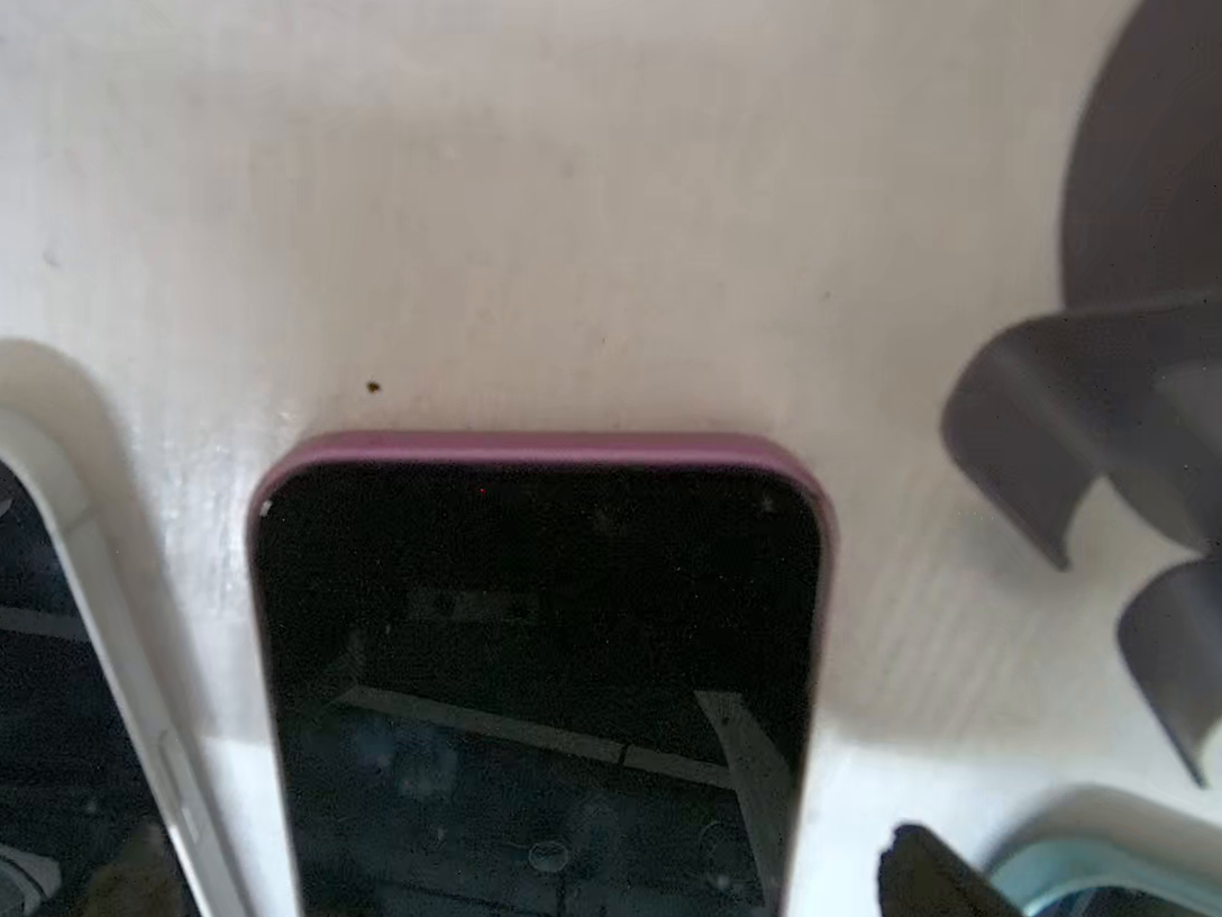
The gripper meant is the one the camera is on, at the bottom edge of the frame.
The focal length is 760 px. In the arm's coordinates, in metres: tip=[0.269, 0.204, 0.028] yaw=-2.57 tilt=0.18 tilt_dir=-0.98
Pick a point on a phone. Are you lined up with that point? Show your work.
Phone: at (541, 613)
Going straight down, the gripper lands at: (520, 781)
Offset right in the picture ≈ 0.004 m
Offset up in the picture ≈ 0.026 m
Picture right, in the arm's axes = (cos(yaw), sin(yaw)) = (cos(-2.57), sin(-2.57)) = (-0.841, -0.541)
Picture up, in the arm's axes = (-sin(yaw), cos(yaw)) = (0.541, -0.841)
Move = offset right · picture right + offset up · picture up = 0.004 · (-0.841, -0.541) + 0.026 · (0.541, -0.841) = (0.011, -0.024) m
New position = tip + move = (0.269, 0.204) + (0.011, -0.024) = (0.280, 0.180) m
Length of the move = √(0.011² + (-0.024)²) = 0.026 m
Lined up (within 0.02 m)? 0.026 ≥ 0.02, so no
